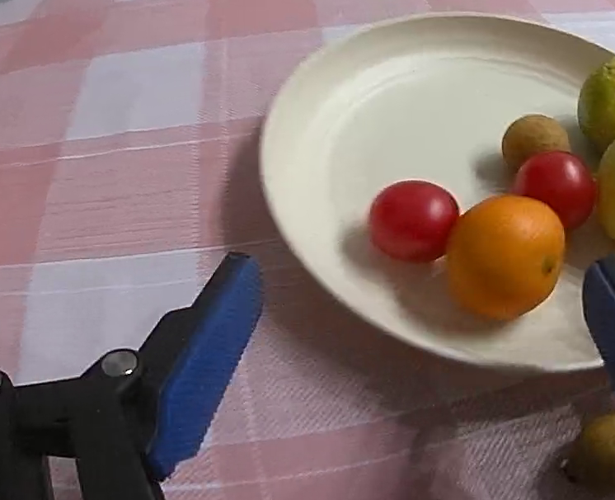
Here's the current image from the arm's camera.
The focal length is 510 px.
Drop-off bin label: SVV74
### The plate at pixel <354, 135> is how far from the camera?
26.0 cm

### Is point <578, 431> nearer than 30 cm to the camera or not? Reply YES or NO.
YES

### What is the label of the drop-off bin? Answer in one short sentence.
The drop-off bin label is SVV74.

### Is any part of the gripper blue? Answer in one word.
Yes

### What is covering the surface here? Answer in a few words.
A pink and white checked tablecloth

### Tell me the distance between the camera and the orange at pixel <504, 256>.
16.8 cm

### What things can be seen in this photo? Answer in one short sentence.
There is a pale plate holding an orange, two small red fruits, a small brown fruit and some greenish-yellow fruit, with another brownish fruit off the plate.

